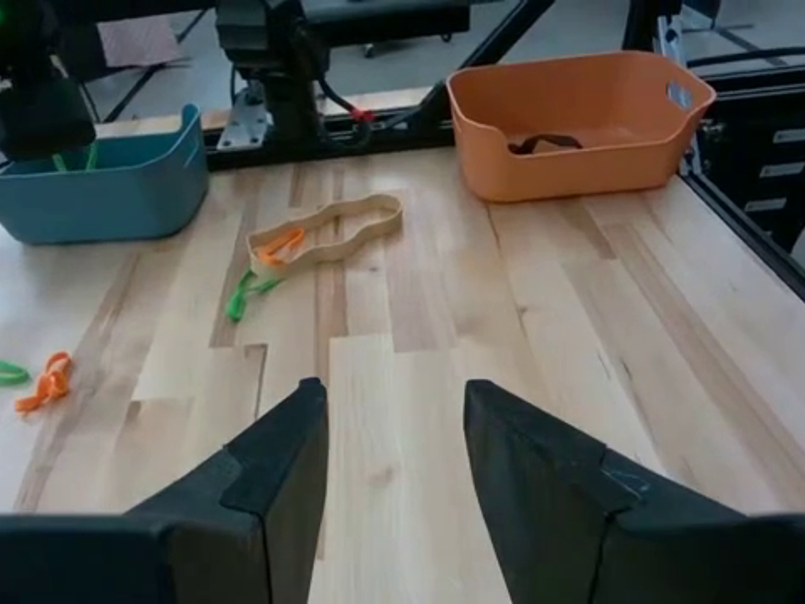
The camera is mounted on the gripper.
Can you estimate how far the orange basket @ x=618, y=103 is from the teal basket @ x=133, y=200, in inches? 18.7 in
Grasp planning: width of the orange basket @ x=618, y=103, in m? 0.191 m
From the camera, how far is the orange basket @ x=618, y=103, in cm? 54.1 cm
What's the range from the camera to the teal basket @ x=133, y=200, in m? 0.465 m
